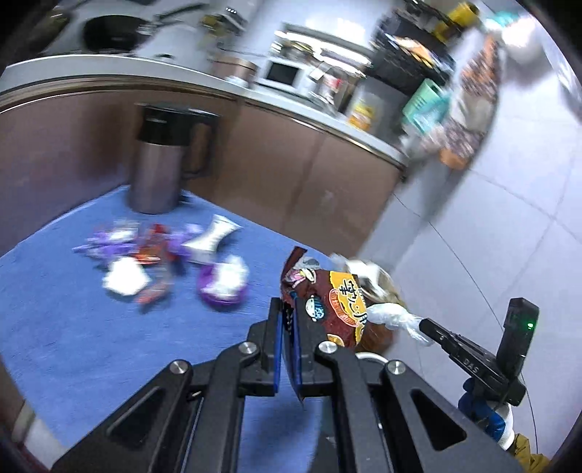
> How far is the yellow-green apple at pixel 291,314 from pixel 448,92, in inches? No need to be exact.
yellow-green apple not found
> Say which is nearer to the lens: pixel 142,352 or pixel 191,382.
pixel 191,382
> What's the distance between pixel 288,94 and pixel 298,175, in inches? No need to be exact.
about 30 in
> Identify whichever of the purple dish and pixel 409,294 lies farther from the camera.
pixel 409,294
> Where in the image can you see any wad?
395,315
